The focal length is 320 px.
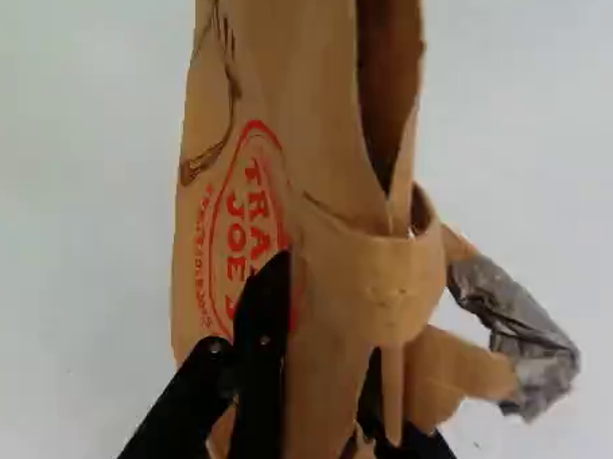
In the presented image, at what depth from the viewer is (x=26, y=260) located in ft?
2.527

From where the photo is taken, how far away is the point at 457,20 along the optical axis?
0.842 metres

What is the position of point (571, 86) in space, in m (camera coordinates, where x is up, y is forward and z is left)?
(0.378, 0.858, -0.700)

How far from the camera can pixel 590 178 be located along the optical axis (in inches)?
33.79

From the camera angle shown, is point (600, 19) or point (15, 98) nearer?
point (15, 98)

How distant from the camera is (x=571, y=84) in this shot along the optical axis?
85.8cm

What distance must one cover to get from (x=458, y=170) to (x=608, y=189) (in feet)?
1.308

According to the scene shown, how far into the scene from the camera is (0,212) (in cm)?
76.6

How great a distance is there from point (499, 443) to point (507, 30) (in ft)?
3.497

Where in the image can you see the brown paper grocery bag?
[324,107]

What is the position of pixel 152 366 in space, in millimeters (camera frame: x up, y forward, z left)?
(-342, 791, 384)

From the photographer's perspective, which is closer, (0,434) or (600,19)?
(0,434)

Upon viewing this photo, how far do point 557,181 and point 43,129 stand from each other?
4.377ft

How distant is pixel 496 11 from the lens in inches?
33.39

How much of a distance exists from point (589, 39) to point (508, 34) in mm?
226

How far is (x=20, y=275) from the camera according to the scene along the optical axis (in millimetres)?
769

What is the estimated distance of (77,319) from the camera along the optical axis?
77.9 cm
